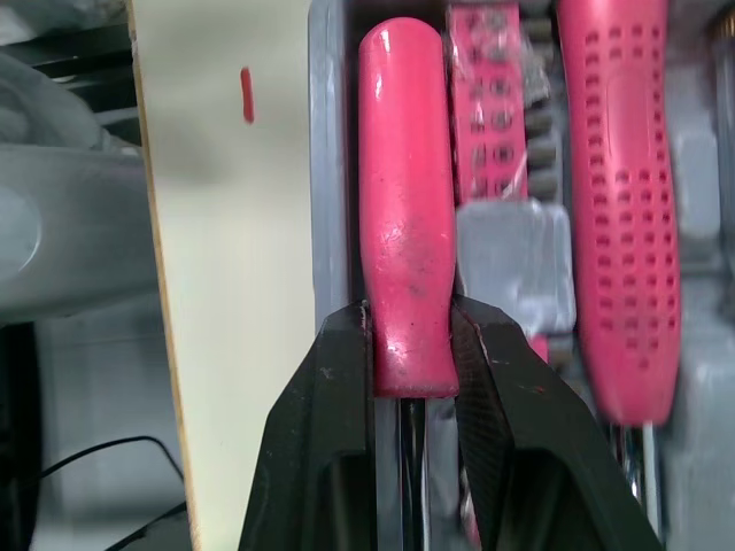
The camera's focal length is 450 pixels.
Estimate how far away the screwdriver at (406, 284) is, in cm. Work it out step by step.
Actual size ≈ 1.8 cm
Opposite edges: (366, 285), (451, 283)
Size in the image = √((451 - 366)² + (285 - 283)²) = 85 px
Distance from the camera = focal length · actual size / size in the image = 450 · 1.8 / 85 = 9.5 cm
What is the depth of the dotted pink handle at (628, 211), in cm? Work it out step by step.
Actual size ≈ 2.2 cm
Opposite edges: (572, 214), (674, 210)
Size in the image = √((674 - 572)² + (214 - 210)²) = 102 px
Distance from the camera = focal length · actual size / size in the image = 450 · 2.2 / 102 = 9.7 cm
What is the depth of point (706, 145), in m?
0.103
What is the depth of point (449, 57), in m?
0.104
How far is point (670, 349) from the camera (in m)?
0.099
